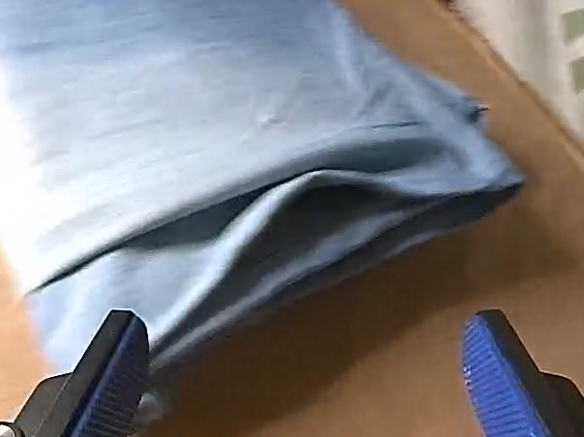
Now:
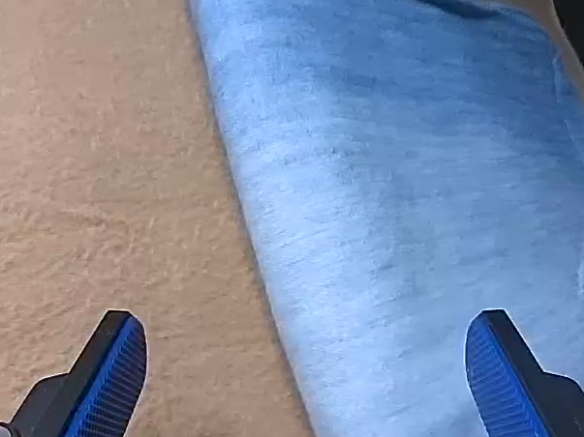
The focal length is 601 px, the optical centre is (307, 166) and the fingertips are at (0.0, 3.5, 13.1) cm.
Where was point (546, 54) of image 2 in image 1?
out of view
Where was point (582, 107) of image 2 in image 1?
[330, 2]
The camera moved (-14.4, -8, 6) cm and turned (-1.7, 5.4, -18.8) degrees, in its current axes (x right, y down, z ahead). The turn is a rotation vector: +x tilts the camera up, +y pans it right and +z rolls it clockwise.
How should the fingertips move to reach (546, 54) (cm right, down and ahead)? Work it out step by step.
Match in image 1: out of view, so can't triangulate
Depth ≈ 30.7 cm
Right of the camera ≈ 13.1 cm
Down from the camera ≈ -6.2 cm
Offset = (right, down, depth) − fingertips = (13.1, -6.2, 30.7) − (0.0, 3.5, 13.1) = (13.1, -9.7, 17.6) cm
If I closed now, would that point be between the fingertips? no
